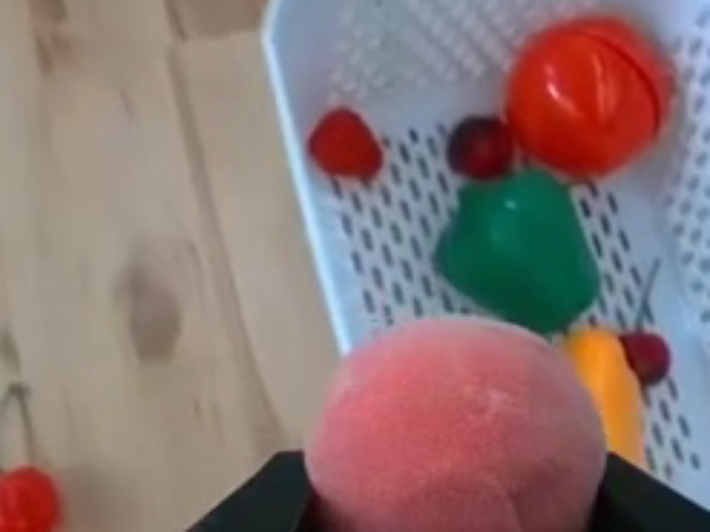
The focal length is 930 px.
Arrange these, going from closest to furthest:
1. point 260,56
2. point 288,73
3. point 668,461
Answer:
point 288,73
point 668,461
point 260,56

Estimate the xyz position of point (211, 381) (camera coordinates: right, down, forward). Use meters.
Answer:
(-0.049, 0.040, 0.321)

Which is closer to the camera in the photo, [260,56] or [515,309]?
[515,309]

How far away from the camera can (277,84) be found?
0.257m

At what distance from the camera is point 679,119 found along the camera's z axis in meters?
0.318

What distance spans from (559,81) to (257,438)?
15.7 cm

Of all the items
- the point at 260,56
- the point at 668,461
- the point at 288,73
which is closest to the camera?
the point at 288,73

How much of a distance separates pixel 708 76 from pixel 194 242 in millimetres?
182

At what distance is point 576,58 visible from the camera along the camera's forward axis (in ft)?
1.023

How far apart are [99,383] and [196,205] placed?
0.072 metres

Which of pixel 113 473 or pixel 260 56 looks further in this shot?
pixel 260 56

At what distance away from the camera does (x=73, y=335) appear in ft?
1.050

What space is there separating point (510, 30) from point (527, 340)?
0.787ft

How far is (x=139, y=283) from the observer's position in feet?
1.075

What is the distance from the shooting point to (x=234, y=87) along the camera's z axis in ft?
1.154

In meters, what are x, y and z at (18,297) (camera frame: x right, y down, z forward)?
(-0.115, 0.011, 0.322)

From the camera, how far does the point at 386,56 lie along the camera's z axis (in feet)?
1.046

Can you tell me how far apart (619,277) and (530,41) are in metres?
0.090

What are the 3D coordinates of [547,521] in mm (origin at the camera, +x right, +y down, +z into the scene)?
(18, 24, 87)

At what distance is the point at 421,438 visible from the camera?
88 mm

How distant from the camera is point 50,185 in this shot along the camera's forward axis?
0.334m

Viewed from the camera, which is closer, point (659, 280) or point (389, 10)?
point (389, 10)

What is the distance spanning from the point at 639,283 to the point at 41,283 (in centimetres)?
21.3
